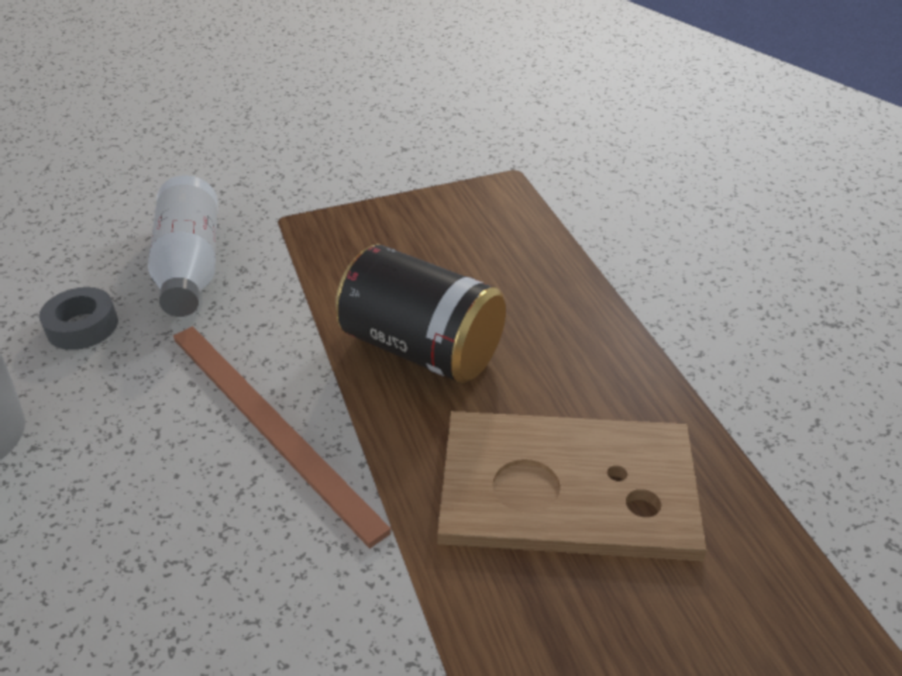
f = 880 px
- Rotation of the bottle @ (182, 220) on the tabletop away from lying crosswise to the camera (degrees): 80 deg
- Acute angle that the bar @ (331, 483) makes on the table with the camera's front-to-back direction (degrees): 40 deg
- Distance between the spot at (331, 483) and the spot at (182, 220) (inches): 11 inches
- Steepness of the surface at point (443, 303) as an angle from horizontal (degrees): 25 deg
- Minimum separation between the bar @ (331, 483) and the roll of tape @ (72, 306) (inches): 2 inches
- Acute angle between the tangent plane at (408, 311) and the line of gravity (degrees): 41 deg
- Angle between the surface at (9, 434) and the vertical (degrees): 5 deg
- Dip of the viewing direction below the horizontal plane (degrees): 42 deg
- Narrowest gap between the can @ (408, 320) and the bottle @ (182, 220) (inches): 5 inches
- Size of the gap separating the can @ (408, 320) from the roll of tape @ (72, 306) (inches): 7 inches
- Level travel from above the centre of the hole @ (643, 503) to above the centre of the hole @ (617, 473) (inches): 1 inch
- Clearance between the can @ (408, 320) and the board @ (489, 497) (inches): 1 inch
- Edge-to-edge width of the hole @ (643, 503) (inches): 1 inch
